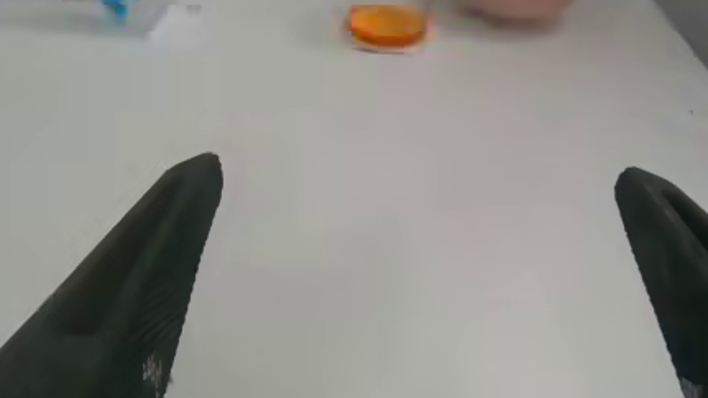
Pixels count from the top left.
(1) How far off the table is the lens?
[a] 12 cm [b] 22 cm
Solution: [b]
